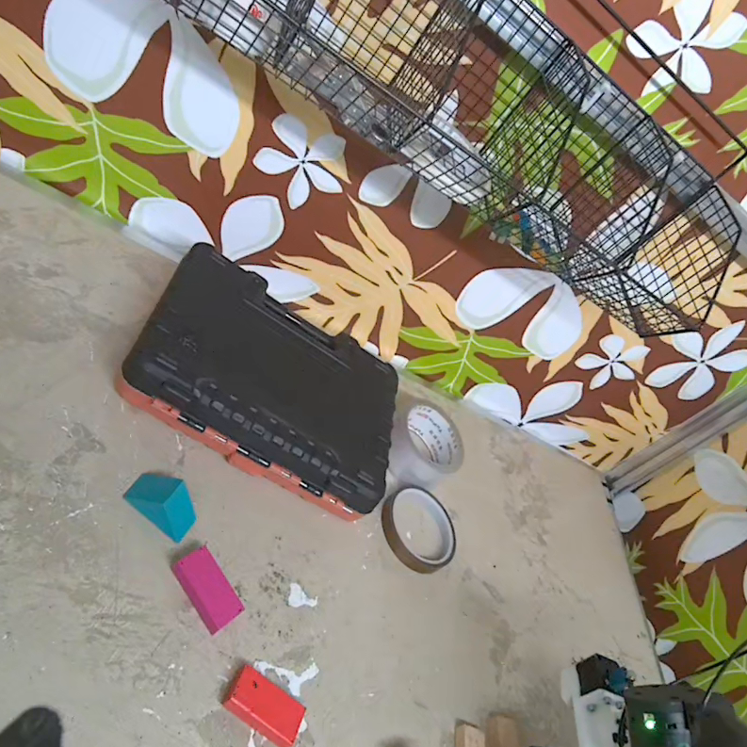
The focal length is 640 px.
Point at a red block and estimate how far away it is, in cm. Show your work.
Pixel: (257, 699)
Edge pixels: (234, 684), (299, 733)
Span in pixels = sqrt((299 - 234)**2 + (733 - 684)**2) = 81 px
True span ~ 6.2 cm
Distance from the camera = focal length * true span / span in pixels = 640 * 6.2 / 81 = 49.0 cm
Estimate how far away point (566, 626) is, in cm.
77.2
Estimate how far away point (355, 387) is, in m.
0.678
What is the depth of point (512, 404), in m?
0.953
